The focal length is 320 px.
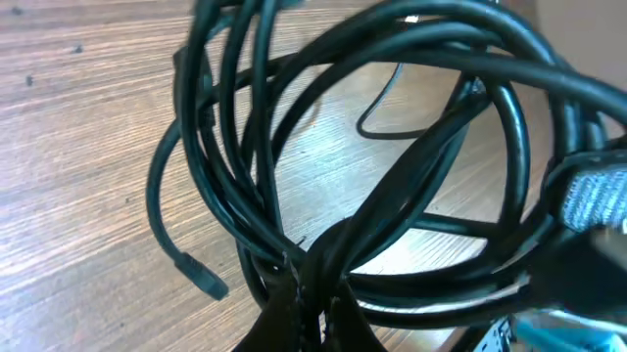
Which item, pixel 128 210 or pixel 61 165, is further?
pixel 128 210

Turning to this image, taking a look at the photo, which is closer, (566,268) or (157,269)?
(566,268)

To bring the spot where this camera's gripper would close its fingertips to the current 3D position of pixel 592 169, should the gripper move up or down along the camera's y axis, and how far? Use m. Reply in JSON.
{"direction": "up", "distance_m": 0.035}

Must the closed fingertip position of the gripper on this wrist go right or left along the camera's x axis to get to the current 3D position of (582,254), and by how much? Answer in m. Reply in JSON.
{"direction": "right", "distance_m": 0.073}

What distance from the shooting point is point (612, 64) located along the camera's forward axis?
599mm

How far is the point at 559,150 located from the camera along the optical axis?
0.266ft

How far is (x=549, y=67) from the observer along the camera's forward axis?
0.249ft

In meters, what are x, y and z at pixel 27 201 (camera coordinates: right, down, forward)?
(-0.185, 0.016, 0.203)

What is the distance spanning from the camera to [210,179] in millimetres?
123

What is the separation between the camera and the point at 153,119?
245mm

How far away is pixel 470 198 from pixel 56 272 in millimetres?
513

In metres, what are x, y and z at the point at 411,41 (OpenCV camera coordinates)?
(0.027, -0.037, 0.086)

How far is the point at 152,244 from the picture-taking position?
244mm

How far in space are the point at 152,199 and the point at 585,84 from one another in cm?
25.1

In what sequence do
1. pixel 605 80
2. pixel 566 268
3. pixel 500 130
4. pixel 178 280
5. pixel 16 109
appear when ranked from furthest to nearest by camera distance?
pixel 605 80 → pixel 500 130 → pixel 178 280 → pixel 16 109 → pixel 566 268

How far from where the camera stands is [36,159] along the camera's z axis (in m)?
0.205

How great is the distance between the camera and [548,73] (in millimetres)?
76

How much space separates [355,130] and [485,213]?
31.1 cm

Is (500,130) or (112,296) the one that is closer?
(112,296)

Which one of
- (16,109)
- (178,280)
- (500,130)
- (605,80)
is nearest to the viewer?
(16,109)

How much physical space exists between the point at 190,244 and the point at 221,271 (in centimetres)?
3.7

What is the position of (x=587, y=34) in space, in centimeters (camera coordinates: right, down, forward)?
(53.0, -27.7, 61.0)

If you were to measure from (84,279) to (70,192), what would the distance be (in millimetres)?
62

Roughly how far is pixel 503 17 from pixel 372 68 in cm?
31.4

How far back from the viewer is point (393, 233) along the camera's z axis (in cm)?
10.5

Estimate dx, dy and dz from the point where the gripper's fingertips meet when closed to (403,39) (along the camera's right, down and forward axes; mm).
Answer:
(25, -71, -9)

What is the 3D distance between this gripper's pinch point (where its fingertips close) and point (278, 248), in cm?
2.8
